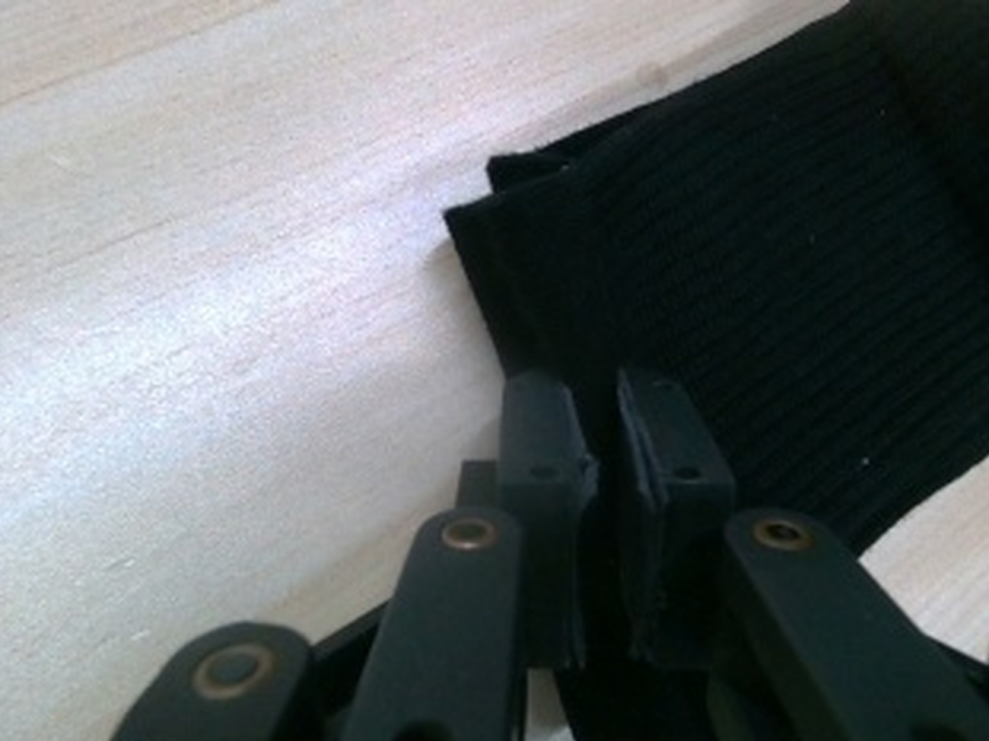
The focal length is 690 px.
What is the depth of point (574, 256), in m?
0.094
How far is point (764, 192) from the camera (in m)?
0.104
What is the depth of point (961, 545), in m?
0.140
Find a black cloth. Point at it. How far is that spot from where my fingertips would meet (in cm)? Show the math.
Where the fingertips would meet: at (580, 427), depth: about 11.4 cm
Black cloth: at (869, 236), depth: about 11.0 cm
Ahead = object depth - fingertip depth = 11.0 - 11.4 = -0.4 cm
Right of the fingertips: about 4.6 cm
Down from the fingertips: about -3.1 cm
Straight-line distance = sqrt(ahead^2 + right^2 + down^2) = sqrt((-0.4)^2 + 4.6^2 + (-3.1)^2) = 5.6 cm
